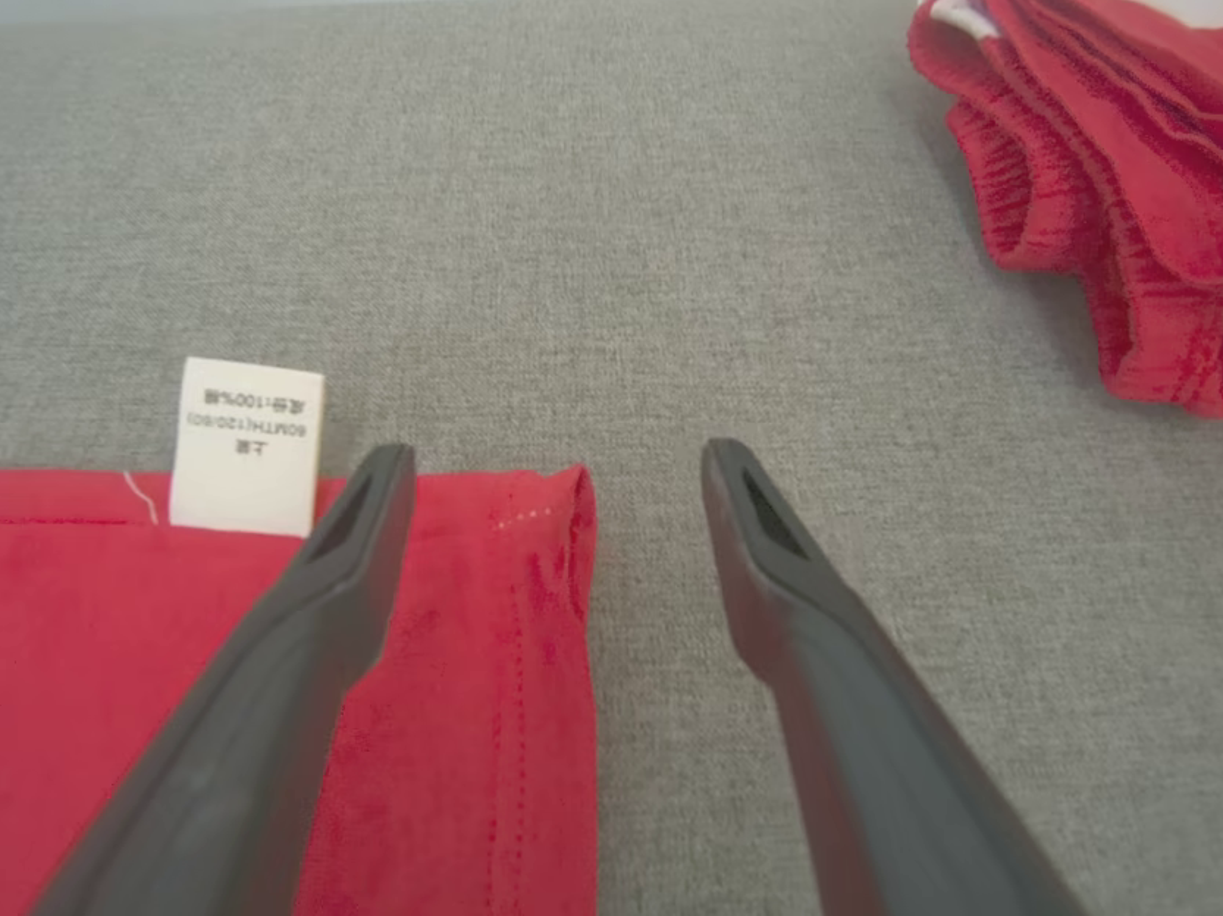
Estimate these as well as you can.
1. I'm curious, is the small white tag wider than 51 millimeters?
No.
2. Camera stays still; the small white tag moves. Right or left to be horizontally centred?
right
